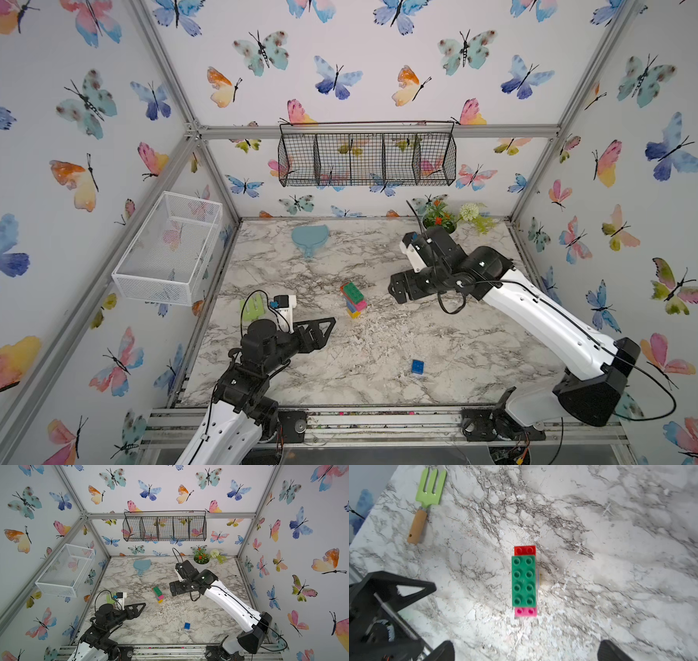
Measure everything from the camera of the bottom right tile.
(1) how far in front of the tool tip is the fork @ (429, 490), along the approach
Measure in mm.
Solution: 360 mm
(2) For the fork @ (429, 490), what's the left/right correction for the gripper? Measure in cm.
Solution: left by 24.1 cm
